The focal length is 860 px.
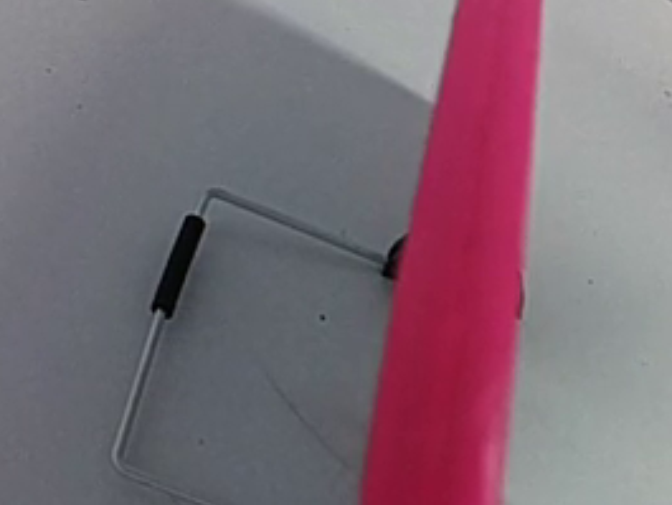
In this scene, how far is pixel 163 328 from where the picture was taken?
0.385m

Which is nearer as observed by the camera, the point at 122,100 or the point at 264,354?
the point at 264,354

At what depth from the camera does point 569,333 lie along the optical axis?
45.0 cm

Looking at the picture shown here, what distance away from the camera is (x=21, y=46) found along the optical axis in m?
0.475

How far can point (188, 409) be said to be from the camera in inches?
14.31

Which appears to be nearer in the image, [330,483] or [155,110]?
[330,483]

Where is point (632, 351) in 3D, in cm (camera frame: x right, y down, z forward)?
(16.4, 5.3, 45.5)

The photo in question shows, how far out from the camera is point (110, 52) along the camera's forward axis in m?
0.490

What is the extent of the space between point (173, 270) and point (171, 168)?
71 mm

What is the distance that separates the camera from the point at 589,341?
451 millimetres

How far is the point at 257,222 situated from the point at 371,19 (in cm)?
21.1

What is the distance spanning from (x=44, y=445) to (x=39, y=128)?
0.182 metres

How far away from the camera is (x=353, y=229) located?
0.454 metres

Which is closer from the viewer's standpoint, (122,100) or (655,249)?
(122,100)

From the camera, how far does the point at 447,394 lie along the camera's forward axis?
0.054 metres

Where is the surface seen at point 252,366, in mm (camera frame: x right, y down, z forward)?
(-38, 51, 386)

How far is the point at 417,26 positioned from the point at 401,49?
0.034 m
